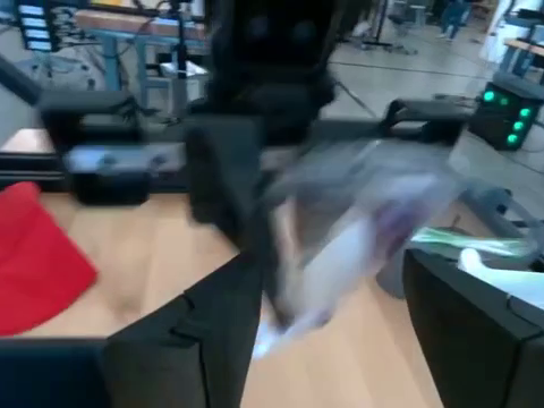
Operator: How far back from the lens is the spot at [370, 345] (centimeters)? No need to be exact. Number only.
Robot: 34
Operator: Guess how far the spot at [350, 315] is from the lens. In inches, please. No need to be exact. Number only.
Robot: 15
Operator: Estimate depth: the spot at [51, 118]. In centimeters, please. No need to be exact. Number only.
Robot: 15
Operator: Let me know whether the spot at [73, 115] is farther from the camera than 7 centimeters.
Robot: Yes.
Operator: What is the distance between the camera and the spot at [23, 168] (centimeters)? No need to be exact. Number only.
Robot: 50
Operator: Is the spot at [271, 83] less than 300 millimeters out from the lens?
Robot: Yes.
